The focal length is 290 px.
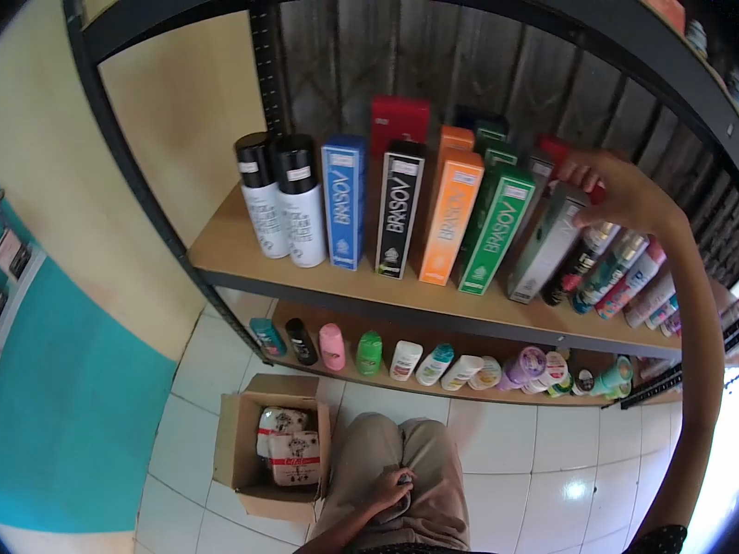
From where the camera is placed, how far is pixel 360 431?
585 millimetres

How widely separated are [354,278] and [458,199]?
0.183 m

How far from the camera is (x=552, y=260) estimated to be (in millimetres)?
286

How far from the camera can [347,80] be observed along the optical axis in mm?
627

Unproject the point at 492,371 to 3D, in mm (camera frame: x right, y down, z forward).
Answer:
(309, 234, 637)

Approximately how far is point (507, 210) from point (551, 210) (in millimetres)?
63

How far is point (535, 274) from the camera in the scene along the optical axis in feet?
1.021

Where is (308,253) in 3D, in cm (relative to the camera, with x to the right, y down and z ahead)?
(-7.8, -3.1, 36.0)

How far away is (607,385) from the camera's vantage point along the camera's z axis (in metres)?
0.590

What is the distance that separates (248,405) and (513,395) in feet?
2.265

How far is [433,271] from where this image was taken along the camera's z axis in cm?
35.4

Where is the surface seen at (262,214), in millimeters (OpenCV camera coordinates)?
(-128, -76, 319)

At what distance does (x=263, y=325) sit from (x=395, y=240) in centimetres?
40.4

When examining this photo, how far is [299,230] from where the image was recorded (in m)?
0.322

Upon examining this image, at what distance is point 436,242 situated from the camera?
31.8cm

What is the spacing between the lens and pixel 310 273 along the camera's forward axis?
38.8cm

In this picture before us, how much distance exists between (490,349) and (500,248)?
0.451m

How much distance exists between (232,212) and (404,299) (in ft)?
1.047
